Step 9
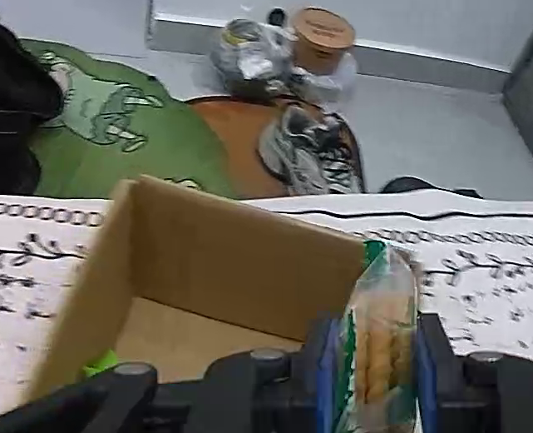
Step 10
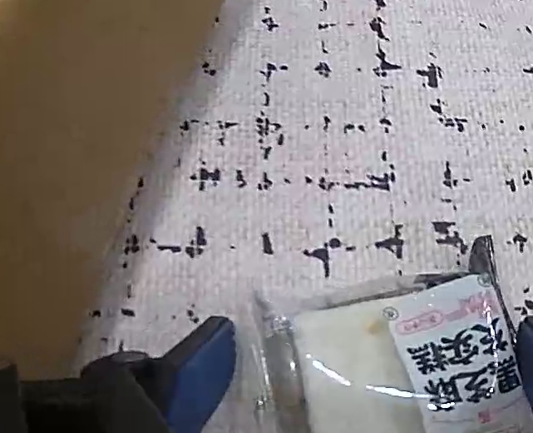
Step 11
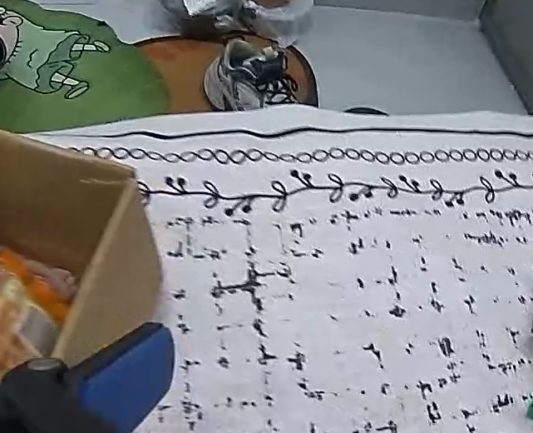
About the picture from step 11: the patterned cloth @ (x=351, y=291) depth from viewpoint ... 34.5 cm
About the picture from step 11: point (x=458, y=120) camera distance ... 45.5 cm
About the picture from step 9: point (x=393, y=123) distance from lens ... 137.1 cm
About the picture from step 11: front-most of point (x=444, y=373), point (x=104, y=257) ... Point (x=104, y=257)
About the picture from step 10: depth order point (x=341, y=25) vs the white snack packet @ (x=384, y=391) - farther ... Point (x=341, y=25)
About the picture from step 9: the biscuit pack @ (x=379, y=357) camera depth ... 13.2 cm
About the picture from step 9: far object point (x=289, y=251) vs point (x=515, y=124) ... Point (x=515, y=124)
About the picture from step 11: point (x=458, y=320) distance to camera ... 33.1 cm
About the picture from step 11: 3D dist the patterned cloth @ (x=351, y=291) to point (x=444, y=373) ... 6.9 cm
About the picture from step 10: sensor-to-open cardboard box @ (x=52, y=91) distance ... 12.0 cm
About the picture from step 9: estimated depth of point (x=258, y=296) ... 34.3 cm
